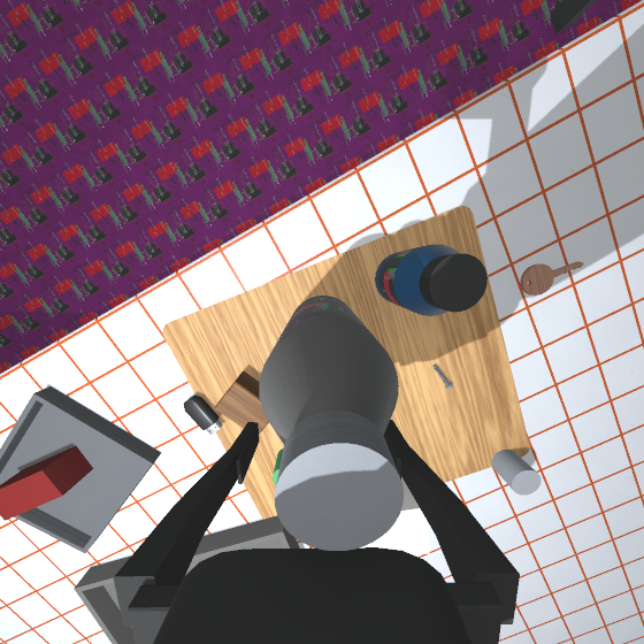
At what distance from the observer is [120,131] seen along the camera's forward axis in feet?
3.34

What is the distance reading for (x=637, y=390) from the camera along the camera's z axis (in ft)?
0.80

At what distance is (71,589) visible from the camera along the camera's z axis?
0.28m

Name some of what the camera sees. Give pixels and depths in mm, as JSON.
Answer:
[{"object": "bottle", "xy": [332, 449], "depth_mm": 54}, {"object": "bolt", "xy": [443, 377], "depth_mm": 231}, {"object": "key", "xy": [543, 277], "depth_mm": 218}, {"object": "block", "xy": [243, 403], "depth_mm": 211}, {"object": "cylinder", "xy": [516, 472], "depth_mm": 230}, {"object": "tray", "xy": [99, 484], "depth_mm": 253}]

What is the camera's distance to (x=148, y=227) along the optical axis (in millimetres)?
1094

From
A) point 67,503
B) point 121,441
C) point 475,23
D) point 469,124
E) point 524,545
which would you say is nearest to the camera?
point 469,124

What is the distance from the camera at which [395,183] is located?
203 mm

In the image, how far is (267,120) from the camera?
40.08 inches

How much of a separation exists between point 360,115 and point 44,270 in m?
1.55

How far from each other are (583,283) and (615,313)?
0.04 metres

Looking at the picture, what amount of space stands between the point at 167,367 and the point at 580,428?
41.4 cm

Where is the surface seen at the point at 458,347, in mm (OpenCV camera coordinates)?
(127, 24, 231)

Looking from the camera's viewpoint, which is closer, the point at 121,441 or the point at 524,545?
the point at 121,441

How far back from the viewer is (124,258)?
111.9 centimetres

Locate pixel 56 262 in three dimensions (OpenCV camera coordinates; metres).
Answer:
(-1.199, -0.268, 1.118)

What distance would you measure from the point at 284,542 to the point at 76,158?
61.27 inches

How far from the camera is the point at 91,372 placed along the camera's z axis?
0.23 m

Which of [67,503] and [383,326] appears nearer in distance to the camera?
[383,326]
